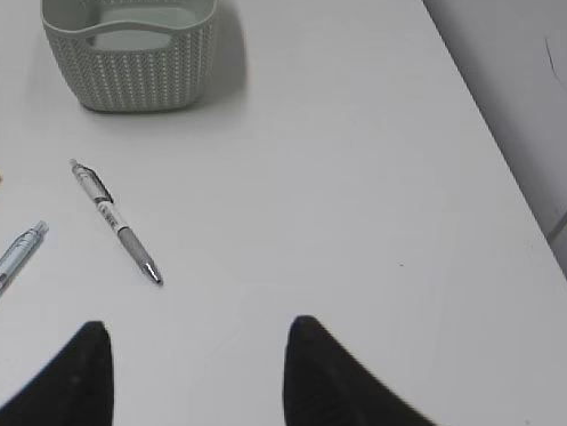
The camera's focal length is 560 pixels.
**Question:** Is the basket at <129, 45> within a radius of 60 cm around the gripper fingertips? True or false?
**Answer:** True

